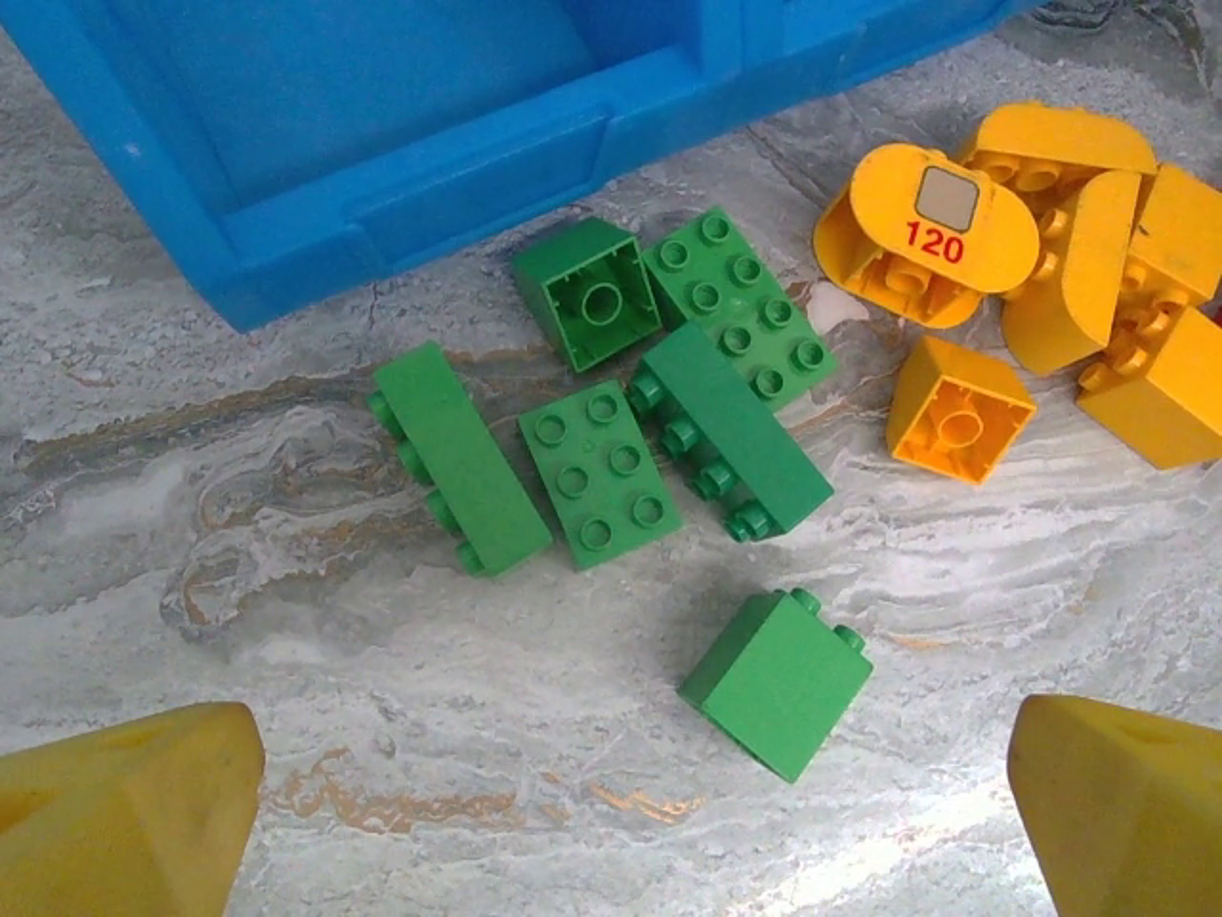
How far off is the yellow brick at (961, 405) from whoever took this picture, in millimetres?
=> 229
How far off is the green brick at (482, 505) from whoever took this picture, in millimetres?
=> 196
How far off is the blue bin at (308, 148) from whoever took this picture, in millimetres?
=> 239
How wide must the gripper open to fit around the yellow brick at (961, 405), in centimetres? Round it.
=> 4
